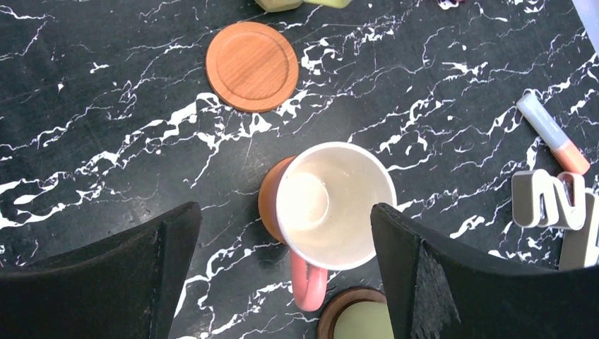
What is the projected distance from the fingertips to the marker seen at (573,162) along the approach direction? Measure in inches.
Still 6.2 inches.
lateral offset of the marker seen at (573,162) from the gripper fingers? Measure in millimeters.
For the marker seen at (573,162): 338 millimeters right.
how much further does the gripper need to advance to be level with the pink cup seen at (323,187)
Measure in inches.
Estimated 3.8 inches.
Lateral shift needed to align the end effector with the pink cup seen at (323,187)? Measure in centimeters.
From here, 3.1 centimeters right.
